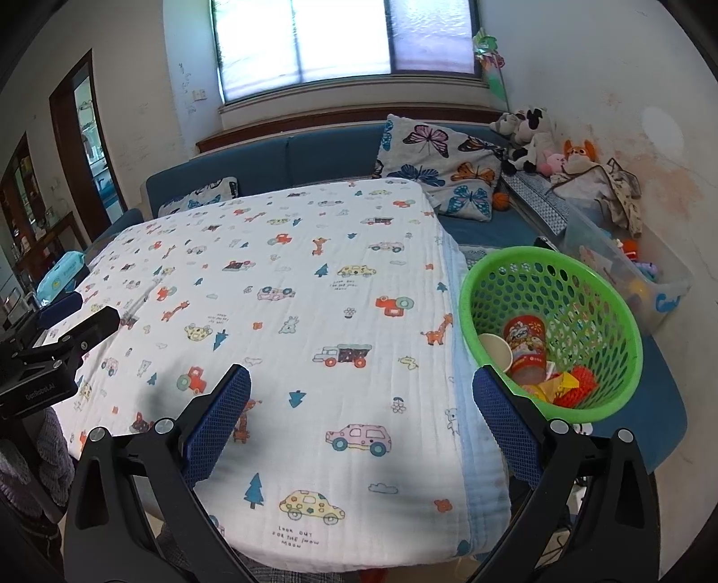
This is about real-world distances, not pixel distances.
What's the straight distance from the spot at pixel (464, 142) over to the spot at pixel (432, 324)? 115.4 centimetres
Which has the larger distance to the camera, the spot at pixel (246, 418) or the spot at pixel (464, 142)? the spot at pixel (464, 142)
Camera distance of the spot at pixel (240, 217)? 56.2 centimetres
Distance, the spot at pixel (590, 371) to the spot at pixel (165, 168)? 220.1 centimetres
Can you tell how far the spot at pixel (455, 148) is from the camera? 109.8 centimetres
